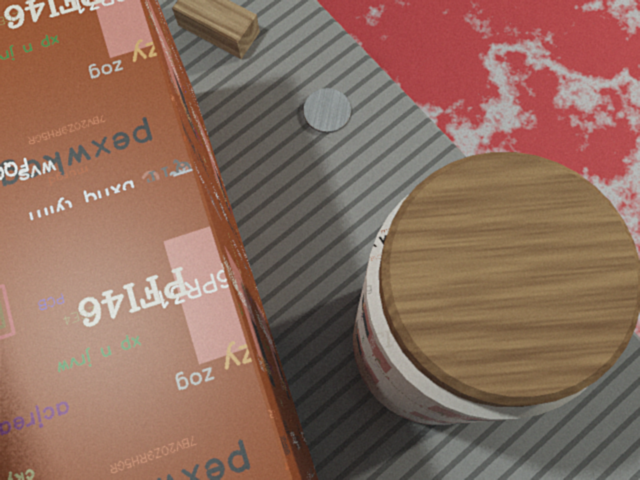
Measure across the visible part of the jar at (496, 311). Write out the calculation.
Real span: about 7.0 cm
Edge pixels: (496, 152), (496, 420)
Span in the image = 420 - 152 = 268 px
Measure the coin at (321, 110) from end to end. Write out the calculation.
Real span: about 2.2 cm
Edge pixels: (304, 110), (350, 110)
Span in the image = 350 - 304 = 46 px
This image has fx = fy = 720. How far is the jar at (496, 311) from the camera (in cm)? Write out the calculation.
Depth = focal length * real span / span in the image = 720 * 7.0 / 268 = 18.8 cm
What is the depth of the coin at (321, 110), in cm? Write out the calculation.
Depth = focal length * real span / span in the image = 720 * 2.2 / 46 = 34.4 cm
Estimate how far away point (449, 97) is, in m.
1.021
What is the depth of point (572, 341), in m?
0.174
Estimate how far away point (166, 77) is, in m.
0.181
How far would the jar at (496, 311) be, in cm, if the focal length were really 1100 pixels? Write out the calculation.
Depth = focal length * real span / span in the image = 1100 * 7.0 / 268 = 28.7 cm
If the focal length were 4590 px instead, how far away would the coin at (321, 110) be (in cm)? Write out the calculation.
Depth = focal length * real span / span in the image = 4590 * 2.2 / 46 = 219.5 cm
